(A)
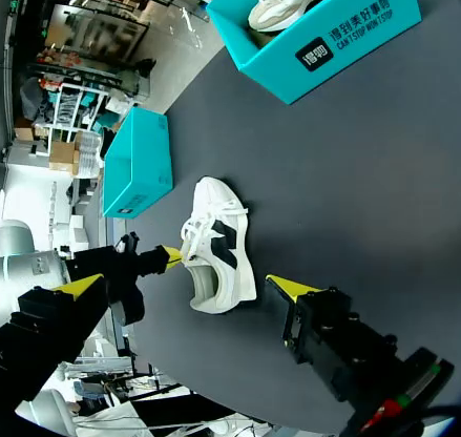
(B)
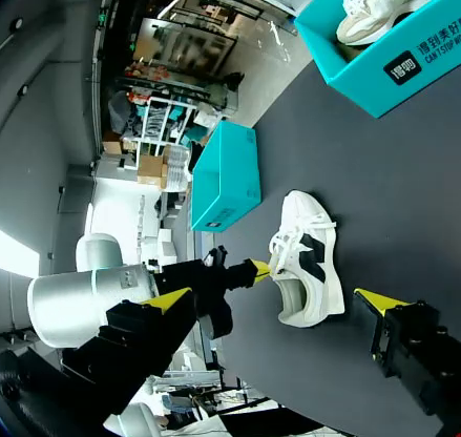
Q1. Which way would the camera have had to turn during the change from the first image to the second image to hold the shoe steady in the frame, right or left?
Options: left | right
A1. right

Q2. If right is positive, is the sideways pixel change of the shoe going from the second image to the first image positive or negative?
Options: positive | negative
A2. negative

